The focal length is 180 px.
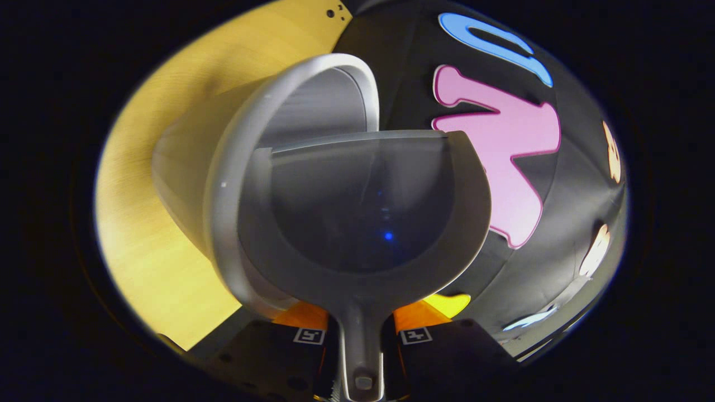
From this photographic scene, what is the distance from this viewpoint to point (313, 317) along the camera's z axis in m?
0.081

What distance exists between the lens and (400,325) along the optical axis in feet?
0.235

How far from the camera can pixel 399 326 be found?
0.230 ft

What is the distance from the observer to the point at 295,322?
0.073 meters

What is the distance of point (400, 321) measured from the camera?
0.246ft

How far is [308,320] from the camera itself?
7.7 centimetres

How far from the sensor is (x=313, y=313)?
8.6 cm

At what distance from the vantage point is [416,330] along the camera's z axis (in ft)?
0.200

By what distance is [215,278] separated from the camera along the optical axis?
0.161 m
